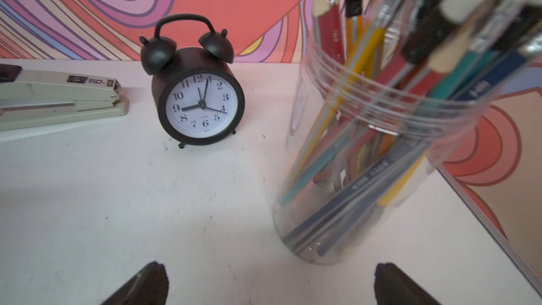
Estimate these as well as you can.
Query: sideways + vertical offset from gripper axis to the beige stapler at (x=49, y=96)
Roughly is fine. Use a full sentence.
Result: To center the beige stapler at (x=49, y=96) on the tool axis, the gripper moves 242 mm left and 34 mm up.
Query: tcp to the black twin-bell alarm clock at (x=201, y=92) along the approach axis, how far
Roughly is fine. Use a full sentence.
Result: The fingertips would draw even with the black twin-bell alarm clock at (x=201, y=92) after a forward move of 149 mm.
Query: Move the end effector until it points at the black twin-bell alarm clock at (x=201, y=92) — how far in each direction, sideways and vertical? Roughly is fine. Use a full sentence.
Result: The gripper is lined up with the black twin-bell alarm clock at (x=201, y=92) once it moves 73 mm left and 42 mm up.
